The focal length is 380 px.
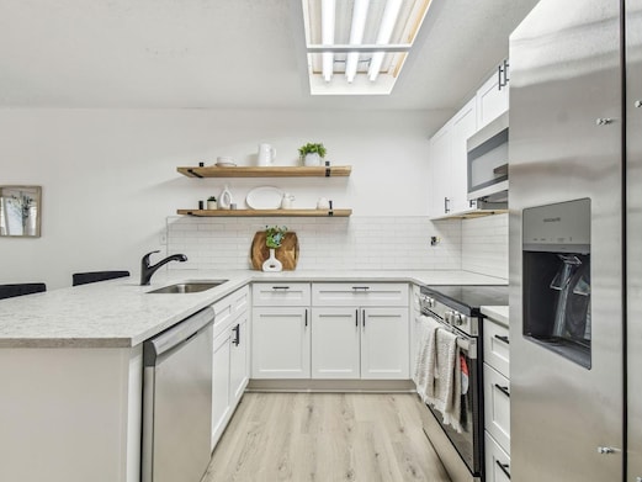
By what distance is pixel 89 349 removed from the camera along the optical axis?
3.60 ft

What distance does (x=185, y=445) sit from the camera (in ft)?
4.83

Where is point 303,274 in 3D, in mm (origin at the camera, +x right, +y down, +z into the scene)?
(-141, 276, 3189)

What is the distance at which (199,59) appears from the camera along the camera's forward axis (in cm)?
272

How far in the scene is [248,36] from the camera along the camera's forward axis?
2396 millimetres

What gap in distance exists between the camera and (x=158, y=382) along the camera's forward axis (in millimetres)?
1219

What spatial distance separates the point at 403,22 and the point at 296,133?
1672 millimetres

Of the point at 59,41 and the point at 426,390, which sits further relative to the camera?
the point at 59,41

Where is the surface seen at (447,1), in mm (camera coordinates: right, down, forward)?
(675, -1270, 2023)

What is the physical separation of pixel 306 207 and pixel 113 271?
1834mm

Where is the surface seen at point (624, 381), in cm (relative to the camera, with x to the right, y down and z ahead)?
(59, 27, 74)

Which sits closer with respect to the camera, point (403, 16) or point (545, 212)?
point (545, 212)

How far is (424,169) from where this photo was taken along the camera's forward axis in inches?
143

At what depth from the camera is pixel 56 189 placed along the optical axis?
3.70 metres

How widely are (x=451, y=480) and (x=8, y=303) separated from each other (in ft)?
7.11

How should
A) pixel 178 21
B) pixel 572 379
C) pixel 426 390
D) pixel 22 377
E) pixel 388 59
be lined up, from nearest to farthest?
pixel 572 379, pixel 22 377, pixel 426 390, pixel 178 21, pixel 388 59

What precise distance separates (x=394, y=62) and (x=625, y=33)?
7.37 feet

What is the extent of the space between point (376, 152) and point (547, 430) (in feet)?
9.79

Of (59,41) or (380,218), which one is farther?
(380,218)

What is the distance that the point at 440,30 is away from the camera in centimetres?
228

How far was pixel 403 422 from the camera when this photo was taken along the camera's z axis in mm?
2473

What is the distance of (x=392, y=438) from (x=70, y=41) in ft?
10.6

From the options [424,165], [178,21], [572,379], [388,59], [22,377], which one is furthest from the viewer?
[424,165]
